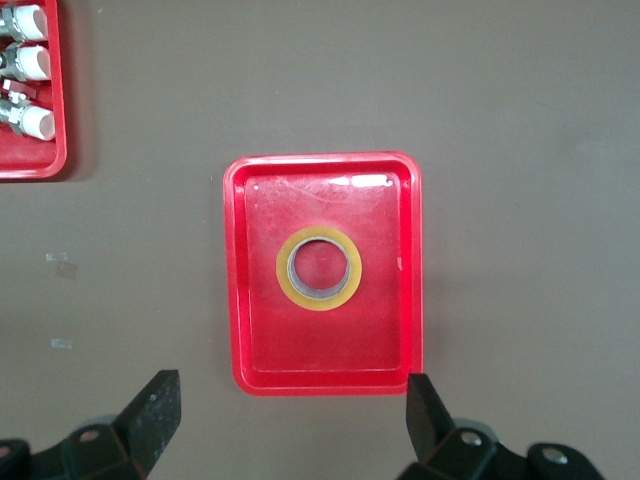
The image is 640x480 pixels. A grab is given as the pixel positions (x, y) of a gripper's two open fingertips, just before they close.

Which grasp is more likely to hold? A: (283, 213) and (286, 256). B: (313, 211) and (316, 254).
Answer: B

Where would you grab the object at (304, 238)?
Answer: [[274, 250], [302, 259]]

